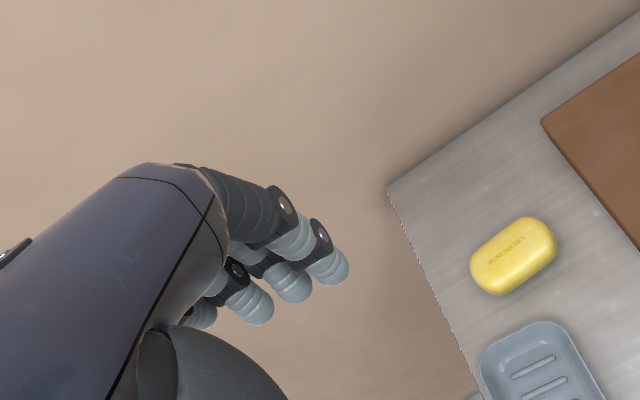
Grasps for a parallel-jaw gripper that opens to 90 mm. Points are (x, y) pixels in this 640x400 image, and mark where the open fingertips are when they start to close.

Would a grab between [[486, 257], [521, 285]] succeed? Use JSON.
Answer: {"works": false, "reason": "too_narrow"}

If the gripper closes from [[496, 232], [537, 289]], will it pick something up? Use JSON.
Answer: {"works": true}

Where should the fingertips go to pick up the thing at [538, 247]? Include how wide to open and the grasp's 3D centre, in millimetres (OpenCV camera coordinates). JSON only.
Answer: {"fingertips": [[494, 228], [537, 295]], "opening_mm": 87, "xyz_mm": [195, 61, 583]}

